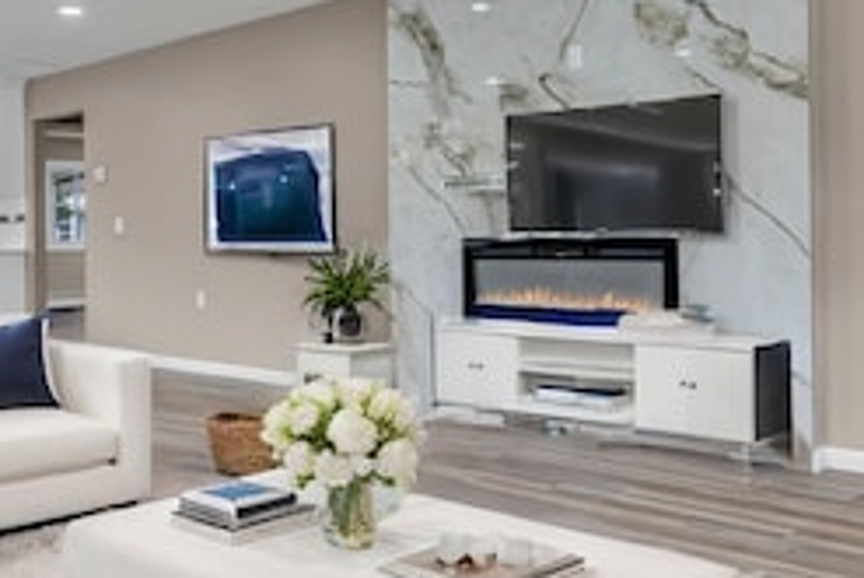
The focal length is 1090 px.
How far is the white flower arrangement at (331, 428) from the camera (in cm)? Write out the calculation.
Edge pixels: (261, 435), (421, 435)
Real size ≈ 33.5 cm
Size in pixels = 421 - 261 = 160 px
Distance = focal length · real size / size in pixels = 1090 · 33.5 / 160 = 228.2 cm
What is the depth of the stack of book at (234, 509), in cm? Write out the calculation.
Edge pixels: (177, 515), (296, 492)
Real size ≈ 27.5 cm
Size in pixels = √((296 - 177)² + (515 - 492)²) = 121 px
Distance = focal length · real size / size in pixels = 1090 · 27.5 / 121 = 247.7 cm
